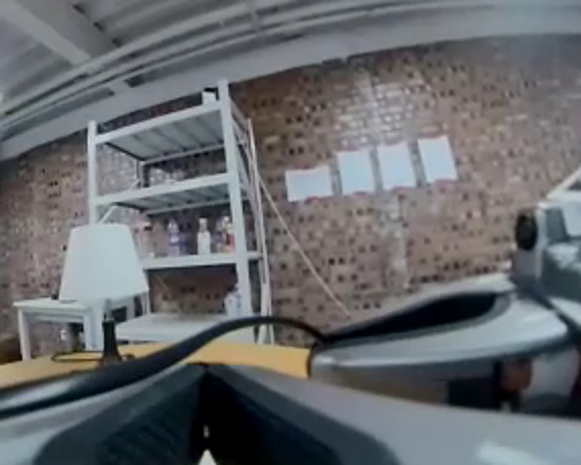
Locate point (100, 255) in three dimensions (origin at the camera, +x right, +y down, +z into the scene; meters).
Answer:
(-0.377, 0.053, 0.536)

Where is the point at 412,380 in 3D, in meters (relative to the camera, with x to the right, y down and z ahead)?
(0.045, 0.051, 0.106)

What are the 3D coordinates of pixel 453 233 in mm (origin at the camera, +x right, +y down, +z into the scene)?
(1019, 13, 1938)

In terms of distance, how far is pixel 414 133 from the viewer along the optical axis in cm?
197.6

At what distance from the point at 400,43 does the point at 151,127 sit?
1.784m

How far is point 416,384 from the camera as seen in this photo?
0.106 meters

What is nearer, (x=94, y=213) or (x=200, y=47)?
(x=94, y=213)

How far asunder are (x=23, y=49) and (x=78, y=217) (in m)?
1.460

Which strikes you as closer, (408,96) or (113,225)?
(113,225)

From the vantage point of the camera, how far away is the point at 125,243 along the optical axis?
1.925 ft

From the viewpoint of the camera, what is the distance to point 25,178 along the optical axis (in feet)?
6.966

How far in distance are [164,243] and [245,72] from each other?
136.6cm

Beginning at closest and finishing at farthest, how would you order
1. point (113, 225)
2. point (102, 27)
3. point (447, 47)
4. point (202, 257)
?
1. point (113, 225)
2. point (202, 257)
3. point (102, 27)
4. point (447, 47)

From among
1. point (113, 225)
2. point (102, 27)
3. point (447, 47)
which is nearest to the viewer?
point (113, 225)

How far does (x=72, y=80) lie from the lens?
1.795 meters

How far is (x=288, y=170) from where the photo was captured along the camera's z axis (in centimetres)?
200.5

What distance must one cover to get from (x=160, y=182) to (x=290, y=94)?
1113mm

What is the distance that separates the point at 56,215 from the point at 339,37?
8.778 feet

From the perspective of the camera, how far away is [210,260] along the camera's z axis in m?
1.444

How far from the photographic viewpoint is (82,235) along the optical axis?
0.535 metres

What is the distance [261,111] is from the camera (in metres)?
2.032

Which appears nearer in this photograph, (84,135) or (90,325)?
(90,325)

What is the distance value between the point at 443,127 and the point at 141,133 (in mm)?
1898
